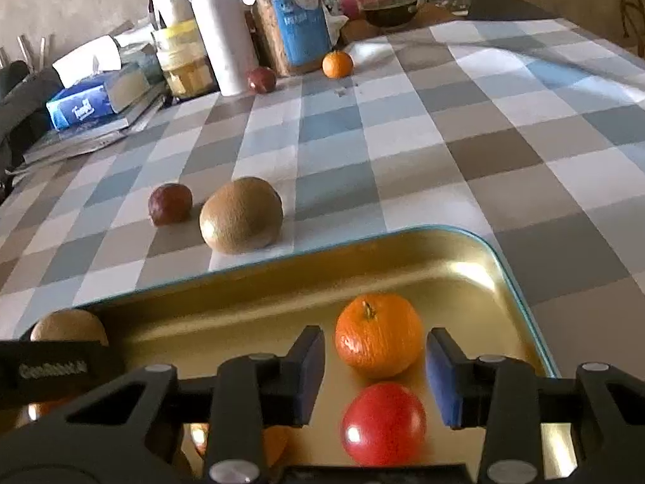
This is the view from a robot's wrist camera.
A rangefinder aimed at the red tomato near column 383, row 422 accidentally measured the kiwi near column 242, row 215 instead. Is the resulting reading for the red tomato near column 383, row 422 too high or too low?
a: too high b: too low
a
Turning the picture a quarter turn clockwise, is the red tomato near column 383, row 422 then above or below the kiwi?
a: above b: below
b
In a coordinate system for this image where y increases upward, would the kiwi get a higher y value than the red tomato near column 383, row 422?
a: yes b: no
a
A box must be placed so both the red tomato near column 383, row 422 and the kiwi are to its left in the image. Which one should it sit just beside, the red tomato near column 383, row 422 or the kiwi?
a: the kiwi b: the red tomato
b
